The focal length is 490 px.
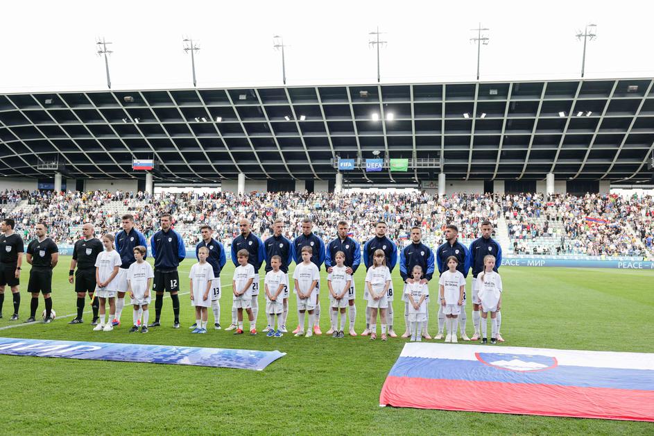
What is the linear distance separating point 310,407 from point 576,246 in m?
33.9

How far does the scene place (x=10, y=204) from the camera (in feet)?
170

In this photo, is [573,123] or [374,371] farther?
[573,123]

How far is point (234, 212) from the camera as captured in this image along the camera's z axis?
44.4 meters

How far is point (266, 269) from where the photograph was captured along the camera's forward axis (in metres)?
9.11

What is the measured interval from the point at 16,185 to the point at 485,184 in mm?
55214

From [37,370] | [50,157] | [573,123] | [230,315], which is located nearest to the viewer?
[37,370]

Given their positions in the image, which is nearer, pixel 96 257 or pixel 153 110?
pixel 96 257

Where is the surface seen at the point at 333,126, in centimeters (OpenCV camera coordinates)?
(58, -846, 4572)

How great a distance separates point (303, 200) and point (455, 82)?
55.8 ft

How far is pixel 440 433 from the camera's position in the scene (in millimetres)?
4074

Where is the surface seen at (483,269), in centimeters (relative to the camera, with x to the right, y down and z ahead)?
(269, 88, 846)

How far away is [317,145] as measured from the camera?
47.8 m

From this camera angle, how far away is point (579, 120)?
41.5 meters

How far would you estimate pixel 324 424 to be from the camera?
14.0 feet

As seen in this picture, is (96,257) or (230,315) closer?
(96,257)

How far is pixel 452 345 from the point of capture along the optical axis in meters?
7.49

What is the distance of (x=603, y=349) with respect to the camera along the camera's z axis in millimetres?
7438

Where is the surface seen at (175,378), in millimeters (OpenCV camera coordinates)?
(-1709, 1814, 5570)

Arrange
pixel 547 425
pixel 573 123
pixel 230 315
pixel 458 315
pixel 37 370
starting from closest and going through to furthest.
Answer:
pixel 547 425 < pixel 37 370 < pixel 458 315 < pixel 230 315 < pixel 573 123

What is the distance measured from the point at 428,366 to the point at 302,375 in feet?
5.19

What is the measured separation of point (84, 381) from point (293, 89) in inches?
1551

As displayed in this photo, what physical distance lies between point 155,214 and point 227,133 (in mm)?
10170
